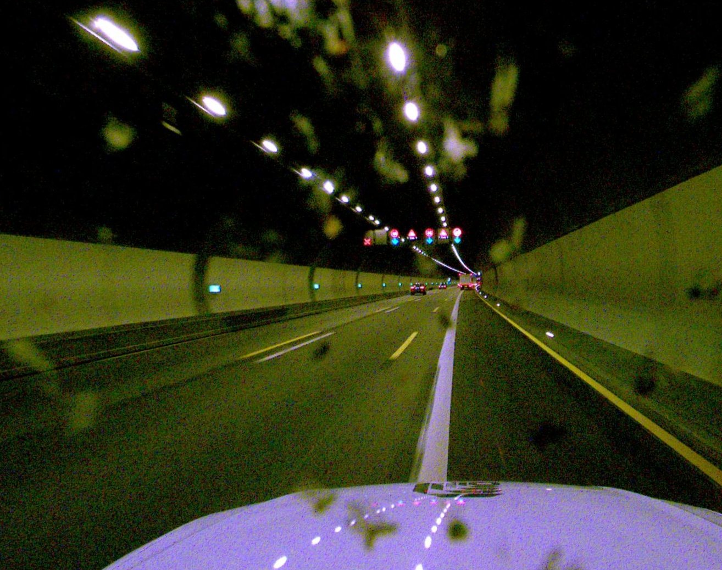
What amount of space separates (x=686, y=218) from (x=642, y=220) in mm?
1945

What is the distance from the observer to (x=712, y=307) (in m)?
6.99

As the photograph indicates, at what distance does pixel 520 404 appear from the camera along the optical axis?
638cm

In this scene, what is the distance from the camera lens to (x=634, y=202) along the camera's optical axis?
9.82m

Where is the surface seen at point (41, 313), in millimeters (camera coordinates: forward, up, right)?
(18436, -845, -9610)

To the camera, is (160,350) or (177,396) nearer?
(177,396)

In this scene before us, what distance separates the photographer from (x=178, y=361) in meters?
11.3

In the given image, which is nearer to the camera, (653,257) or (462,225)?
(653,257)

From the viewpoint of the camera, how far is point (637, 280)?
1036 cm

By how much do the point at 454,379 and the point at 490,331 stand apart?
828 cm

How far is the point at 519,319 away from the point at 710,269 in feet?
43.0

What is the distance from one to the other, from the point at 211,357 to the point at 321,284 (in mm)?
39423

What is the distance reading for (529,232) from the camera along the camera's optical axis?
77.0 ft

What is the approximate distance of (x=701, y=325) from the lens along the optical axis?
7.24 m

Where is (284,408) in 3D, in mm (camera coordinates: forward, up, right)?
(6681, -1469, -856)

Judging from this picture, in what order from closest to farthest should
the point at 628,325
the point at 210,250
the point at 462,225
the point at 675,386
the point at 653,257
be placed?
the point at 675,386
the point at 653,257
the point at 628,325
the point at 210,250
the point at 462,225

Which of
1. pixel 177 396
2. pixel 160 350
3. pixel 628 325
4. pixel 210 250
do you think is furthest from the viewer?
pixel 210 250

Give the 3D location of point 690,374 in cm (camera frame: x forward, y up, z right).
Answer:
(715, -131, 487)

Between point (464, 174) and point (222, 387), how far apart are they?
19.7 m

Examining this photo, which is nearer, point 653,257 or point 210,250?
point 653,257

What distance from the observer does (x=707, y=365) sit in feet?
22.2

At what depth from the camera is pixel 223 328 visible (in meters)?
18.1

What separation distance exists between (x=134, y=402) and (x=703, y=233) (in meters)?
8.26
